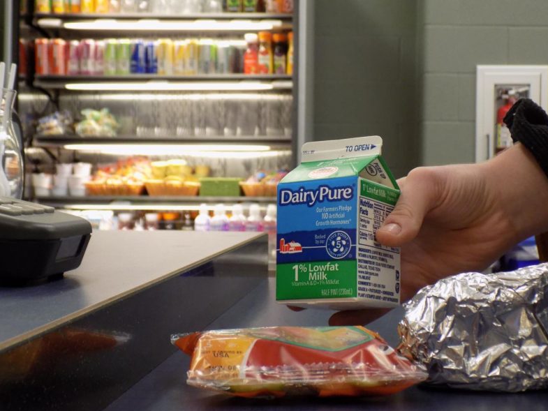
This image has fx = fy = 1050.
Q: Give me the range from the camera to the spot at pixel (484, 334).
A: 64.9 centimetres.
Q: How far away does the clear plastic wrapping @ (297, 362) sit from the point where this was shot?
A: 62.1 centimetres.
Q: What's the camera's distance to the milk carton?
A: 64.6 centimetres.
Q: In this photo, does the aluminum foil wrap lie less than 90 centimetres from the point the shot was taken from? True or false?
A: True.
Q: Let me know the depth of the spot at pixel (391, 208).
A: 67.4 centimetres.
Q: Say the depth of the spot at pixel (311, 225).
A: 64.9 centimetres.
